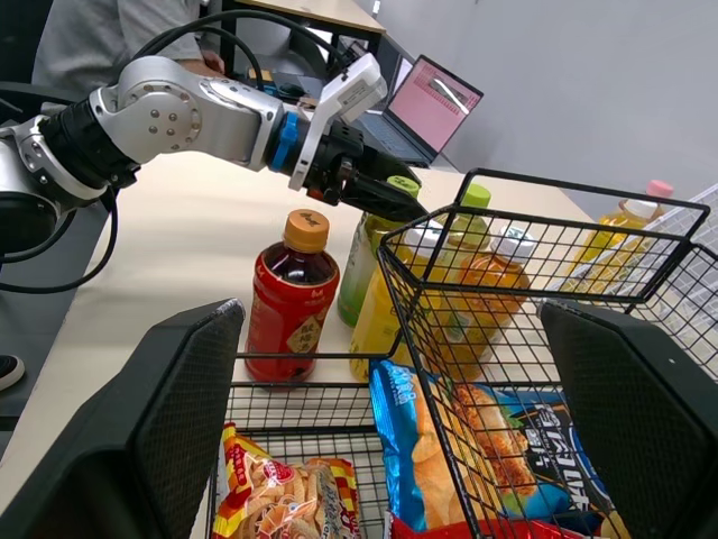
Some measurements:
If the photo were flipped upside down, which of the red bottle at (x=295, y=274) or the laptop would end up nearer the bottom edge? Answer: the laptop
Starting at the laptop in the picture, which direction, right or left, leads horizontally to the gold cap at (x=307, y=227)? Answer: left
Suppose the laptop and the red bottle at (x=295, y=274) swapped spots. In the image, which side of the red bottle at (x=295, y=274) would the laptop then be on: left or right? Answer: left
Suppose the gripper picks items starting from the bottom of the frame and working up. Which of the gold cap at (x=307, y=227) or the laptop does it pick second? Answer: the laptop
